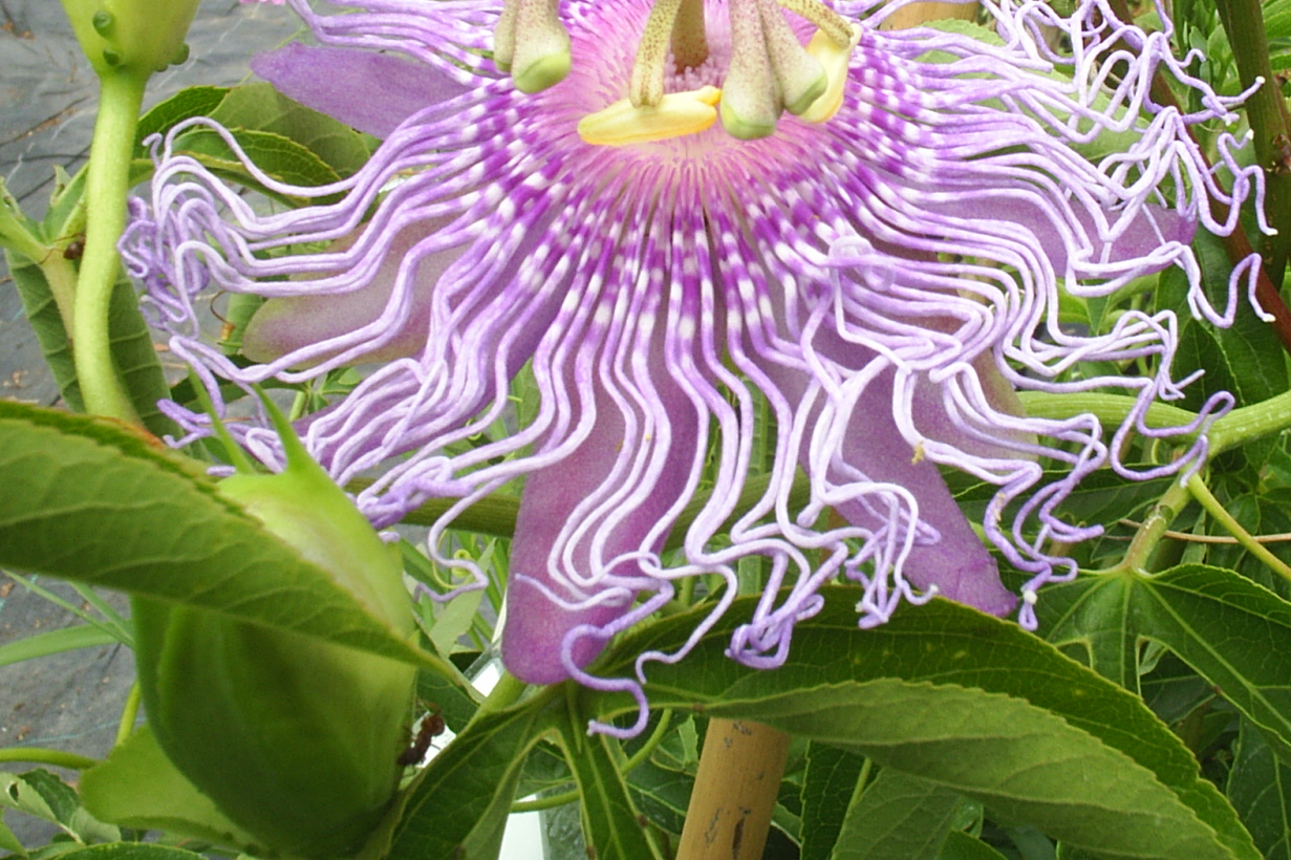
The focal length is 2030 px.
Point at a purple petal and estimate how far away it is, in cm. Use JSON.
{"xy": [623, 537], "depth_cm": 19.1}
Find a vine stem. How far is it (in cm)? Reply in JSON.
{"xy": [105, 241], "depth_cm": 19.8}
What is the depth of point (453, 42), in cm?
22.7
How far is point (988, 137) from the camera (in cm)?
22.1
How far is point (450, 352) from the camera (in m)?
0.20
